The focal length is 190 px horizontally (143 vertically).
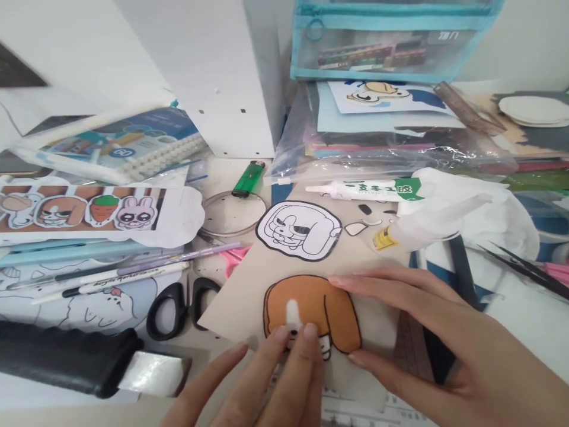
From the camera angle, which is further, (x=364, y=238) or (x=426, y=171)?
(x=426, y=171)

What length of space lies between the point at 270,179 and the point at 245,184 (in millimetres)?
62

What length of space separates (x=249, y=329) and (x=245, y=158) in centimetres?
26.3

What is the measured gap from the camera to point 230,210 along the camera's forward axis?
23.1 centimetres

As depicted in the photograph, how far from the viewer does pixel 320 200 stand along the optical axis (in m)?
0.204

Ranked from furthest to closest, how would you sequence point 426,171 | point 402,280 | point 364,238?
point 426,171 > point 364,238 > point 402,280

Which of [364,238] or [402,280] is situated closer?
[402,280]

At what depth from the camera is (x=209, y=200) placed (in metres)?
0.239

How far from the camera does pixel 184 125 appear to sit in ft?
0.872

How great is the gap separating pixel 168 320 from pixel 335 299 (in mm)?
146

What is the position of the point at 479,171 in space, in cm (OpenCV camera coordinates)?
(21.7, -6.3, 20.4)

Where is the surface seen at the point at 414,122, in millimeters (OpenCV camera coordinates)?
(135, -126, 191)

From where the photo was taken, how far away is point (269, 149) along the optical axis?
271mm

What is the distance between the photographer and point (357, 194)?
186 mm

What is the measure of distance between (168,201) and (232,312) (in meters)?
0.149

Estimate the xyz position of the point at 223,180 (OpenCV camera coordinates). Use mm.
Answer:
(-84, -61, 259)

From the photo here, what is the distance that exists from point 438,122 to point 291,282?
259 millimetres

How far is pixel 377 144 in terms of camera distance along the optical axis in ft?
0.584

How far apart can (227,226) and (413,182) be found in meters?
0.211

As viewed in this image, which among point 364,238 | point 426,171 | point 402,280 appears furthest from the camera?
point 426,171

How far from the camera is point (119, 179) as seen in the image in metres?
0.194

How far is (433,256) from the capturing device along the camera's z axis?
18.5 centimetres
